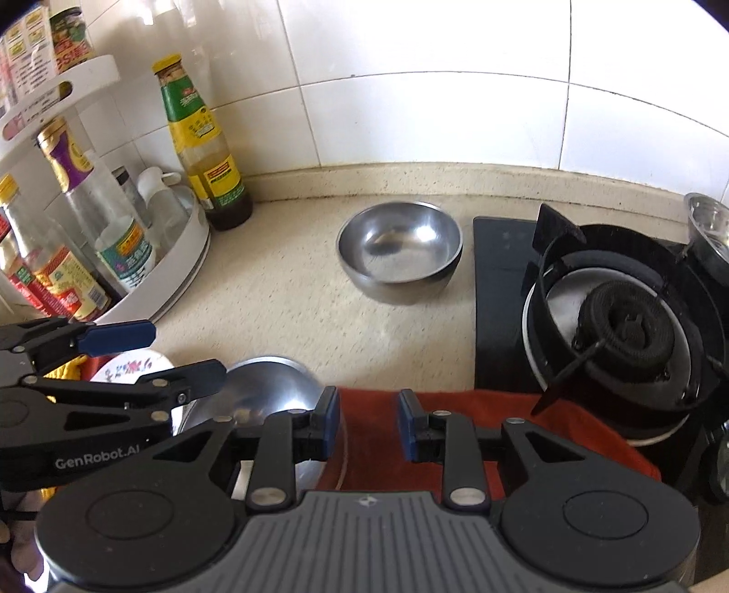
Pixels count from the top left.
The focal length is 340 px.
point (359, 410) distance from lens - 25.5 cm.
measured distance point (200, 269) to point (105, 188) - 17.5 cm.
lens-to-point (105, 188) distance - 25.3 cm.
